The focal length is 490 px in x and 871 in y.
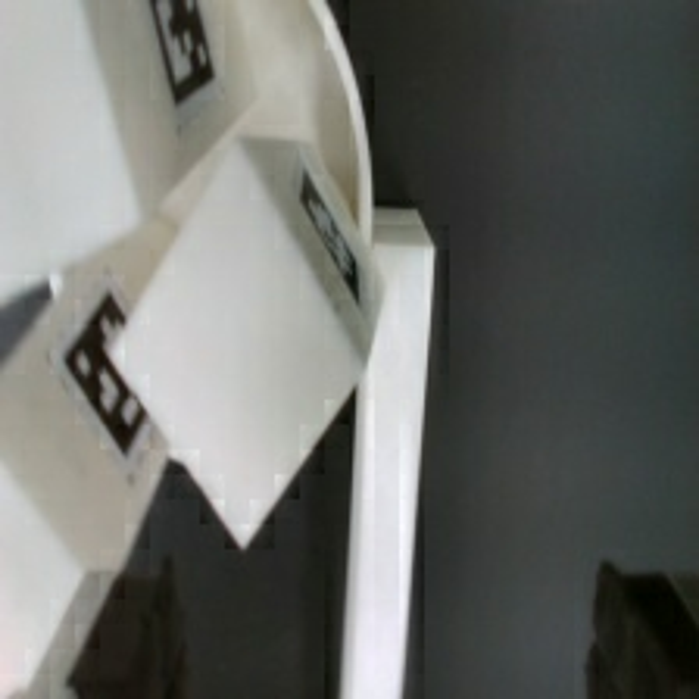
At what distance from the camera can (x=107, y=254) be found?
5.52 inches

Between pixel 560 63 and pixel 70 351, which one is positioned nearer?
pixel 70 351

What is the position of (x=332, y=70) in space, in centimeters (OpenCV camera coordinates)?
(-0.7, -5.1, 16.3)

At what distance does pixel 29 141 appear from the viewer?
84mm

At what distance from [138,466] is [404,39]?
0.118m

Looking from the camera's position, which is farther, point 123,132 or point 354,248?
point 354,248

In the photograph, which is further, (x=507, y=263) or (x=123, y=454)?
(x=507, y=263)

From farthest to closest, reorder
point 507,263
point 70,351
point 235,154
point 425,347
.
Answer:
point 507,263, point 425,347, point 70,351, point 235,154

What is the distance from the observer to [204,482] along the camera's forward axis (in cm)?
10.0

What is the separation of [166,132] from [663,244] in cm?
19.1

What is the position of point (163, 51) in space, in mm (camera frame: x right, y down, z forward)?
(-40, -35, 104)

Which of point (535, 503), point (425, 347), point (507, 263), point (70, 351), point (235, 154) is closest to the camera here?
point (235, 154)

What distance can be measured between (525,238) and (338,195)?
84 millimetres

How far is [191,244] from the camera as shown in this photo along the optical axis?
0.297 ft

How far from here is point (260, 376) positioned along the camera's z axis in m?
0.096

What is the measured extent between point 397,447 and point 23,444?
0.111 metres

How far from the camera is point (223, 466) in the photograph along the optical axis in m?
0.100

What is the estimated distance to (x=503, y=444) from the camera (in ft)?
0.703

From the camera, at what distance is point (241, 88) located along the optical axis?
0.137 meters

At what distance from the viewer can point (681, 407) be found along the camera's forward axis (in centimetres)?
21.7

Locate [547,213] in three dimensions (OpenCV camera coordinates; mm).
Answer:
(76, -29, 194)

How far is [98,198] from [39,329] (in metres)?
0.044

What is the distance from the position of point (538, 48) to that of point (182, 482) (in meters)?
0.169
